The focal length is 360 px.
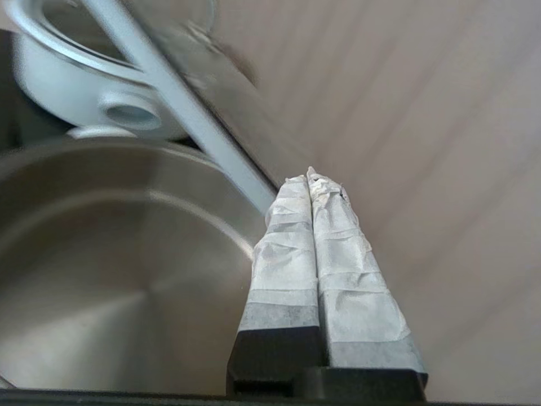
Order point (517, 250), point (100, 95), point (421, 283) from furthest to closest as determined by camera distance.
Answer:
point (100, 95) > point (421, 283) > point (517, 250)

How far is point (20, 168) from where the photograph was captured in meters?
0.328

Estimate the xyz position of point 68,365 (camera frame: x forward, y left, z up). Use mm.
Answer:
(300, 167, -134)

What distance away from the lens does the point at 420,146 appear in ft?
1.149

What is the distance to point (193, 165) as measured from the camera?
0.421m

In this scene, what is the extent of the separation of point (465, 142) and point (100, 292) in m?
0.369

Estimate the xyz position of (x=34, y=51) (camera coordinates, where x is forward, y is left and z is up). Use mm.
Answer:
(495, 319, 205)

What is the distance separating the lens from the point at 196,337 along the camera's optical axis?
35.8cm

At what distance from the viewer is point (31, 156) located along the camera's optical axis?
33.7cm

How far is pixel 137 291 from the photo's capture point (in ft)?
1.221

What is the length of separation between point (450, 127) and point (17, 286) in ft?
1.360

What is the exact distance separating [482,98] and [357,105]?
0.143 metres

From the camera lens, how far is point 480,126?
0.992 feet

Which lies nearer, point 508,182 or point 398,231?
point 508,182

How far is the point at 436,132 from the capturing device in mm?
336

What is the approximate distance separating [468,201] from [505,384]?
155 mm

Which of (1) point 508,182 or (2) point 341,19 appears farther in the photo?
(2) point 341,19

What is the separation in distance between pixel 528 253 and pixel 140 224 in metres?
0.372

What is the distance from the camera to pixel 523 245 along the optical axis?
278 mm

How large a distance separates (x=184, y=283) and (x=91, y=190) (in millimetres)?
141

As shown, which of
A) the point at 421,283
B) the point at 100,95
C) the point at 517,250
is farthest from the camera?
the point at 100,95

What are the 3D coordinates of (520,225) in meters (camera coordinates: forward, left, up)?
(0.279, -0.198, -0.018)
